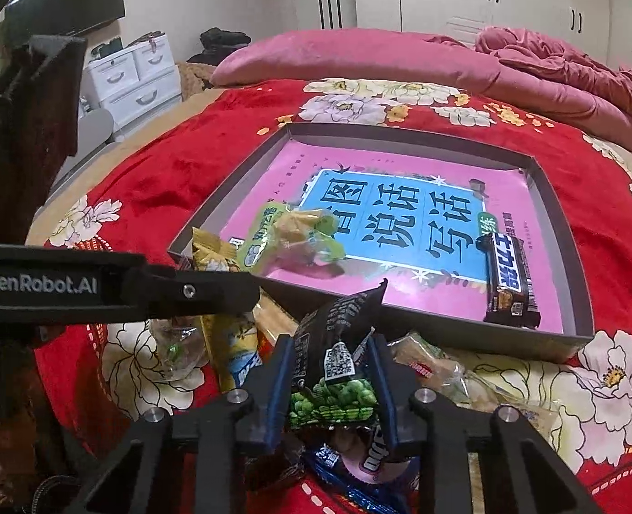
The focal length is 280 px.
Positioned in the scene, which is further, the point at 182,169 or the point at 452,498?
the point at 182,169

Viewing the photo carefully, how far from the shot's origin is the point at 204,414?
66 mm

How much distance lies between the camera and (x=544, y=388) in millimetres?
114

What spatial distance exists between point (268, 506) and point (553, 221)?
30.3 cm

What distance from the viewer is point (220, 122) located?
441 mm

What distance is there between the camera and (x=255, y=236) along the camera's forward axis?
0.210m

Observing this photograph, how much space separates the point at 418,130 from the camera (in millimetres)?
279

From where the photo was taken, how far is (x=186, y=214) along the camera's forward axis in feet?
0.935

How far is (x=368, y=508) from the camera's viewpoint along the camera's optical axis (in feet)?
0.294

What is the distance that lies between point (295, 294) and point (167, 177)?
0.282 metres

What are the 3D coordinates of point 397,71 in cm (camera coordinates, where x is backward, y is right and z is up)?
(-50.4, 17.3, 41.2)

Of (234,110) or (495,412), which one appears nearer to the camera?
(495,412)

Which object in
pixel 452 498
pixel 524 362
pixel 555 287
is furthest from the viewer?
pixel 555 287

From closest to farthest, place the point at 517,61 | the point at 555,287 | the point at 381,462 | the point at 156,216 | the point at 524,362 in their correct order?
the point at 381,462 → the point at 524,362 → the point at 555,287 → the point at 156,216 → the point at 517,61

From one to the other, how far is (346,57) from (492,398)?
27.08 inches

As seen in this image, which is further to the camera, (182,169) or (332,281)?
(182,169)

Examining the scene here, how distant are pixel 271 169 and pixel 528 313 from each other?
27.8 centimetres

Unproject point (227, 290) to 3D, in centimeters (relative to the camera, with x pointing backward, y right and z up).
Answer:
(-11.8, -3.9, -1.4)

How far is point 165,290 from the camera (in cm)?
8.5

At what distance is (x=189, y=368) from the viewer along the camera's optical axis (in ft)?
0.520

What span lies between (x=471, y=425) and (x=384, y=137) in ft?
1.001

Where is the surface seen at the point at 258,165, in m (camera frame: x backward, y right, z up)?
(-0.289, -0.062, 0.099)

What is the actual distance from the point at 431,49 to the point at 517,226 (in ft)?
1.914
